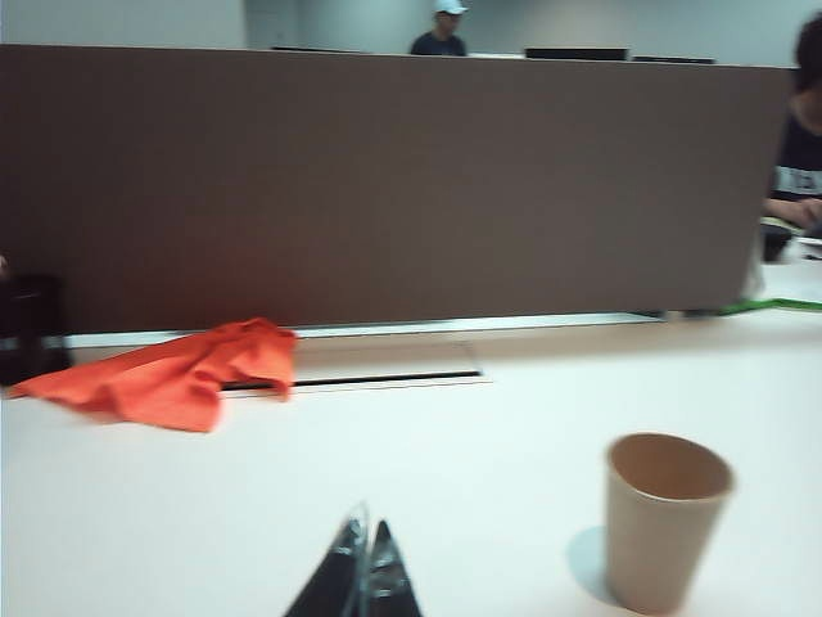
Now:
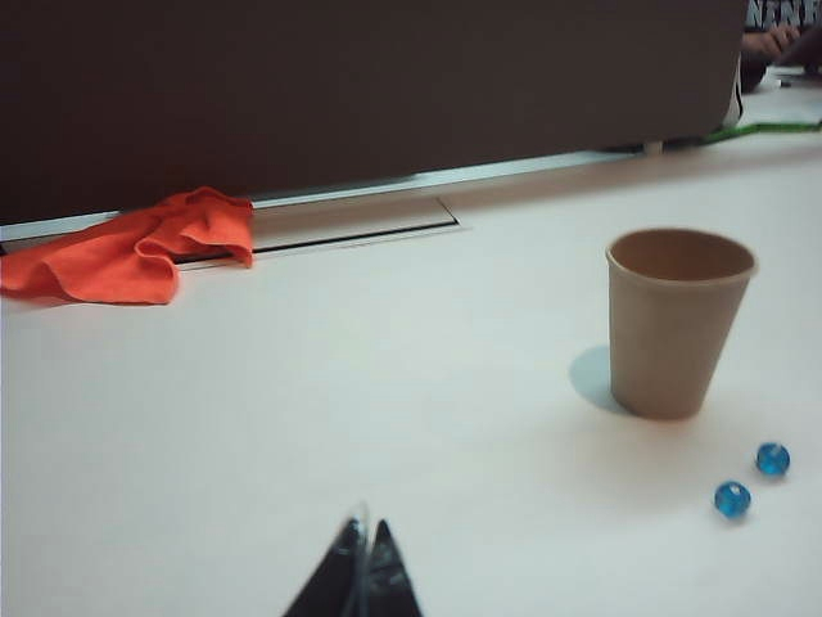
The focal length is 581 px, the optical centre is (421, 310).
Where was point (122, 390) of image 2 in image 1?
[159, 519]
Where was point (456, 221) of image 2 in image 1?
[481, 372]
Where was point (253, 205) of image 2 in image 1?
[300, 335]
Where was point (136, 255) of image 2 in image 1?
[188, 380]
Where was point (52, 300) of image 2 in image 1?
[108, 416]
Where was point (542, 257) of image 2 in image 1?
[556, 421]
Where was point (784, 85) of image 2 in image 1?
[807, 257]
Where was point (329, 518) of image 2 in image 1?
out of view
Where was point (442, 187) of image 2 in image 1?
[473, 332]
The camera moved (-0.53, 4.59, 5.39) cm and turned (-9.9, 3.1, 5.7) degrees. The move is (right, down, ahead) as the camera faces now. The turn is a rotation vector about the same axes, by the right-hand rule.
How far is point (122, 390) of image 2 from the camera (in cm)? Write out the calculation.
Same point in image 1: (159, 519)
Lens distortion: small
Corrected for the turn = (159, 519) rotated by (9.9, -3.1, -5.7) degrees = (151, 440)
Shift in y = 440 - 390 = 50 px
Pixels from centre = 440 - 310 = 130 px
Depth = (focal length * move down - pixels from centre * move ahead) / shift = (581 * 4.59 - 130 * 5.39) / 50 = (2666.79 - 700.7) / 50 = 1966.09 / 50 = 39.3 cm
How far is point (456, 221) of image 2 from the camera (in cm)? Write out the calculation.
Same point in image 1: (481, 372)
Lens distortion: small
Corrected for the turn = (481, 372) rotated by (9.9, -3.1, -5.7) degrees = (450, 267)
Shift in y = 267 - 221 = 46 px
Pixels from centre = 267 - 310 = -43 px
Depth = (focal length * move down - pixels from centre * move ahead) / shift = (581 * 4.59 - (-43) * 5.39) / 46 = (2666.79 - (-231.77)) / 46 = 2898.56 / 46 = 63.0 cm
